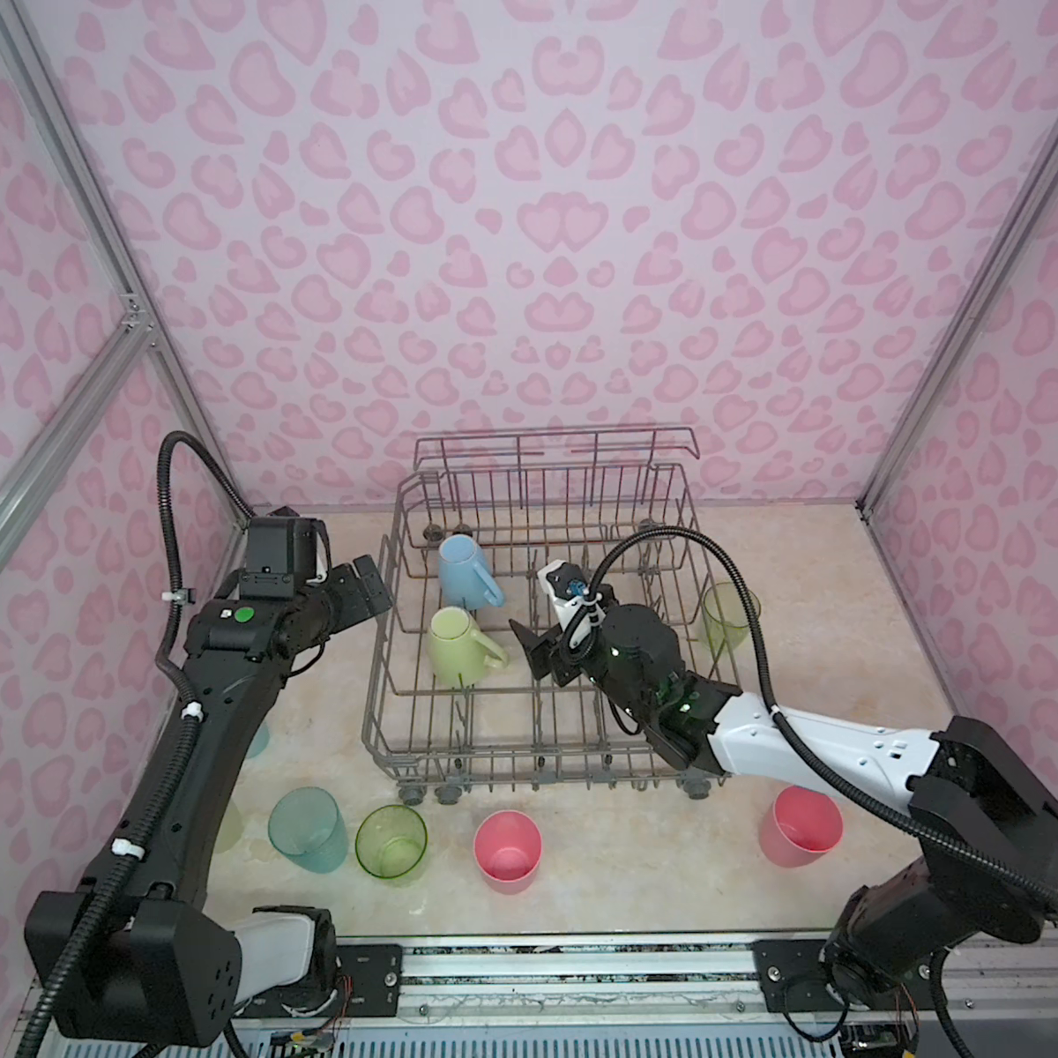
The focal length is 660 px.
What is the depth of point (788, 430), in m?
1.14
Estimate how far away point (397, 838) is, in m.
0.84
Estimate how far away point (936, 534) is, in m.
1.09
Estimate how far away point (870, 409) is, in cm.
111.4
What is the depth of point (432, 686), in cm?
96.1
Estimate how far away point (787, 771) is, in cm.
56.0
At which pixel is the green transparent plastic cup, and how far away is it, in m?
(391, 840), 0.846 m
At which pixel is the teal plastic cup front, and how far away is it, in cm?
(307, 826), 75.7 cm
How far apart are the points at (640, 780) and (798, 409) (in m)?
0.67
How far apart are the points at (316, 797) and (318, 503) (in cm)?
63.8
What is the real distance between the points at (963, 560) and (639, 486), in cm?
51.3
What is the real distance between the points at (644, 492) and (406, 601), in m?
0.44
